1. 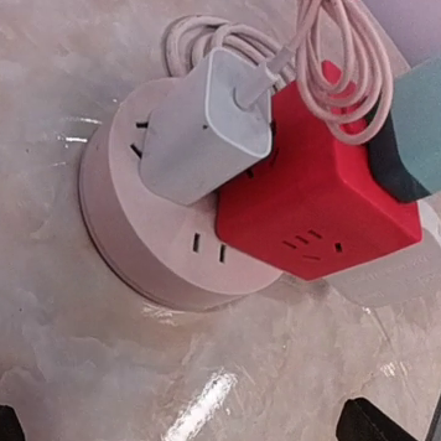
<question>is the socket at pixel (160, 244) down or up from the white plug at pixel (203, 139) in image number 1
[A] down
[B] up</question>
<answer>A</answer>
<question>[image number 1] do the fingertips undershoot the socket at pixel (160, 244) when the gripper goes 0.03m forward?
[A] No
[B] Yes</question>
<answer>B</answer>
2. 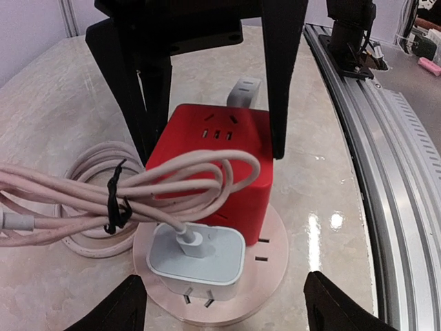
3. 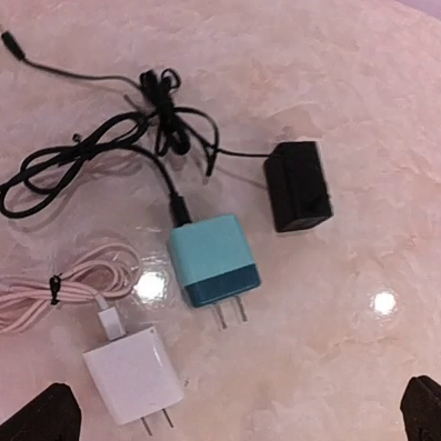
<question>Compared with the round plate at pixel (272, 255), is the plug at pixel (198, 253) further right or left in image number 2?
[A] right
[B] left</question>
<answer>B</answer>
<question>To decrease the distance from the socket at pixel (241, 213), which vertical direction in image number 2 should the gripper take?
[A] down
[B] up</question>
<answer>B</answer>
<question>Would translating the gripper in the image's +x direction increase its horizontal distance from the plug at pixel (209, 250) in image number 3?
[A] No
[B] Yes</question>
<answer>B</answer>
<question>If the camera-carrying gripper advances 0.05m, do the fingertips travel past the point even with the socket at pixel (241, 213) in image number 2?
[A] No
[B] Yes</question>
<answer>B</answer>
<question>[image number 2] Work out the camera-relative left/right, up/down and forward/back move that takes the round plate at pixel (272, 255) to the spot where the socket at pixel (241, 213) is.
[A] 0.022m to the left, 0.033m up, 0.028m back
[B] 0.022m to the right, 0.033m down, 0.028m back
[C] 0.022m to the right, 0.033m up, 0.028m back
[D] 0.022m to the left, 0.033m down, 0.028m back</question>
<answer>A</answer>
